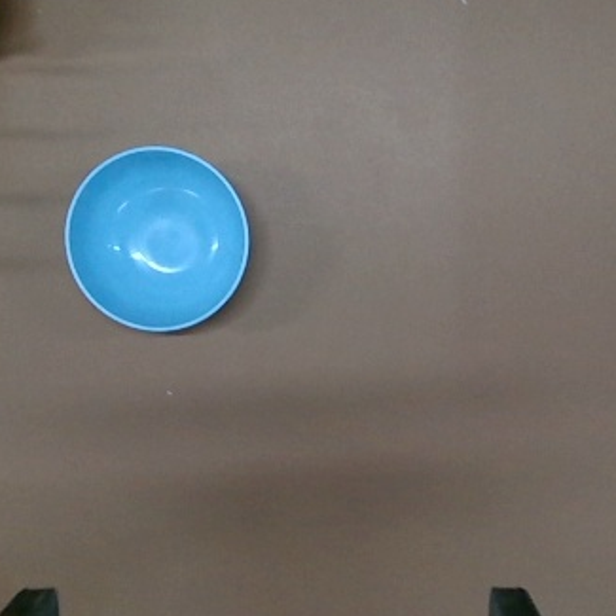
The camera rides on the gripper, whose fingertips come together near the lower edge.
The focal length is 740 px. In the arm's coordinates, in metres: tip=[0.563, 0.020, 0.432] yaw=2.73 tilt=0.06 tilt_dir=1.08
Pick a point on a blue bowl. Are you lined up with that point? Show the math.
Blue bowl: at (160, 237)
Spot straight below the gripper: (313, 325)
Error right in the picture ~ -0.117 m
Error up in the picture ~ 0.073 m
Picture right, in the arm's axes = (cos(yaw), sin(yaw)) = (cos(2.73), sin(2.73)) = (-0.916, 0.400)
Picture up, in the arm's axes = (-sin(yaw), cos(yaw)) = (-0.400, -0.916)
Move = error right * picture right + error up * picture up = -0.117 * (-0.916, 0.400) + 0.073 * (-0.400, -0.916) = (0.078, -0.114) m
New position = tip + move = (0.563, 0.020) + (0.078, -0.114) = (0.641, -0.094) m
Distance to move = sqrt(0.078**2 + (-0.114)**2) = 0.138 m
Lined up (within 0.02 m)? 0.138 >= 0.02, so no
